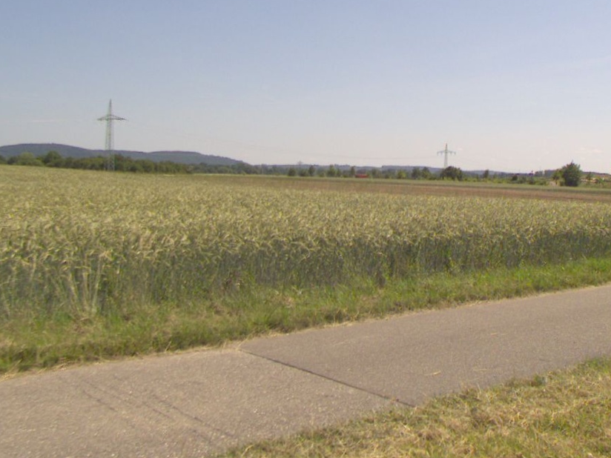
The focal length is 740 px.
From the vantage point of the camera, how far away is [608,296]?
10807 millimetres

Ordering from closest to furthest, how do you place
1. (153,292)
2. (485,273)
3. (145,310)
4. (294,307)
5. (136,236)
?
(145,310) < (294,307) < (153,292) < (136,236) < (485,273)

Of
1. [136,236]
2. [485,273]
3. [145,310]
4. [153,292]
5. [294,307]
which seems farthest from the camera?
[485,273]

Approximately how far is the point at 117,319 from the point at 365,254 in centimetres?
485

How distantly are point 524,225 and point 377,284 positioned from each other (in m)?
5.51

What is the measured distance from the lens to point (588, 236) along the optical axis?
15.5 m

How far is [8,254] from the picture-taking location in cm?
927

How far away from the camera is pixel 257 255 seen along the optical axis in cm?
1073

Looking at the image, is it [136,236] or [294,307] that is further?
[136,236]

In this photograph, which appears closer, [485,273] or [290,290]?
[290,290]

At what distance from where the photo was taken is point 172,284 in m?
9.65

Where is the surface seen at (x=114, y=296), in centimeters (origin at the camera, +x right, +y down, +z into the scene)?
(-221, 76, 885)

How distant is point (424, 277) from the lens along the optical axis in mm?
11687

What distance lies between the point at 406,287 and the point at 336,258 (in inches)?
49.1

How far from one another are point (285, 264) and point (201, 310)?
208cm

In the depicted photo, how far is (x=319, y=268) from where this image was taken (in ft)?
35.8

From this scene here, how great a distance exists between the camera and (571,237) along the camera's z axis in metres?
15.1

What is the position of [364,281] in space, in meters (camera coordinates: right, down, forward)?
(0.86, 0.72, 10.56)

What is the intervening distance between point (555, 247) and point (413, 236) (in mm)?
4002

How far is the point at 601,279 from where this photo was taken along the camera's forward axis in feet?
40.5

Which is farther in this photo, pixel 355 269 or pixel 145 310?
pixel 355 269

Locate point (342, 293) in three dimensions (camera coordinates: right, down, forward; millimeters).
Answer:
(499, 808, 9578)

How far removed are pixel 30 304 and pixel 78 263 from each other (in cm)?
92
